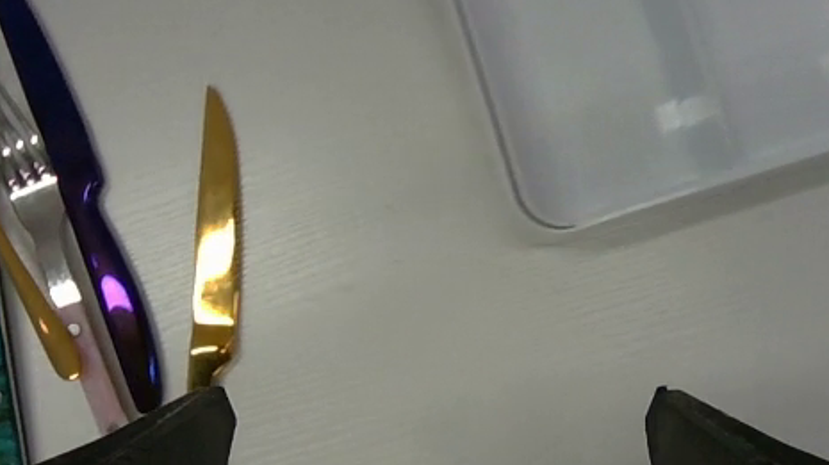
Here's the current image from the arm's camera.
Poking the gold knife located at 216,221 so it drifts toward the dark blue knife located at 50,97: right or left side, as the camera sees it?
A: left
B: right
B
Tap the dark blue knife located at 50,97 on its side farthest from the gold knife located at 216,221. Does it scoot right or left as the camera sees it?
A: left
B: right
B
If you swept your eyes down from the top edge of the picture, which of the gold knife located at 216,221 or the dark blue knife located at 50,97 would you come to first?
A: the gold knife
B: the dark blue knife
B
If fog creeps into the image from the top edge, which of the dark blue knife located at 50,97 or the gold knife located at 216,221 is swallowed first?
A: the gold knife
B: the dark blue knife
B
